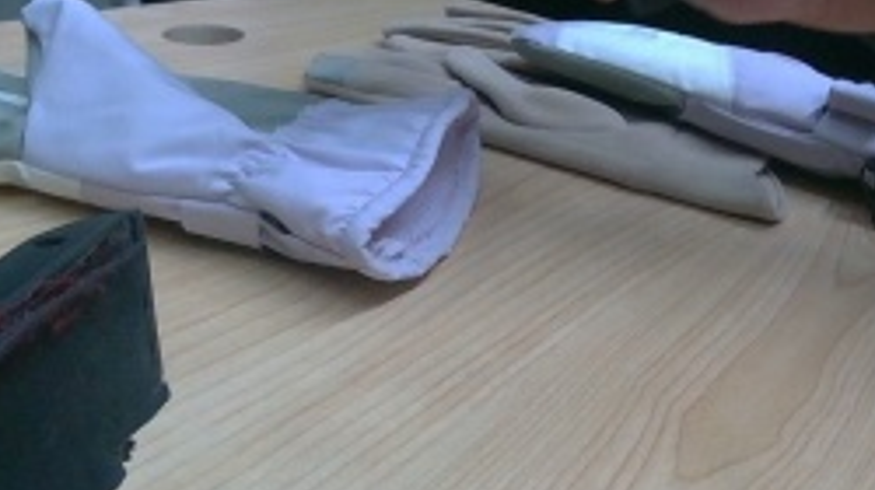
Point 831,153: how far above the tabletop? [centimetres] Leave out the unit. 2.0
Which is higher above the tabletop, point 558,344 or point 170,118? point 170,118
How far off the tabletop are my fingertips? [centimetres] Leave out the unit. 7.5
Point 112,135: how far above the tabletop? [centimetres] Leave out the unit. 3.0
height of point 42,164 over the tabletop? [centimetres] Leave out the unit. 1.7
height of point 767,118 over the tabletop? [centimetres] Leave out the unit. 2.7
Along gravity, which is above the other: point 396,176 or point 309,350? point 396,176
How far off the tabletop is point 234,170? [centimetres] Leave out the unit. 3.0
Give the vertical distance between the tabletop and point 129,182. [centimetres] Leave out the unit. 2.0
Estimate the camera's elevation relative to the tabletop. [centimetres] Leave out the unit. 13.3
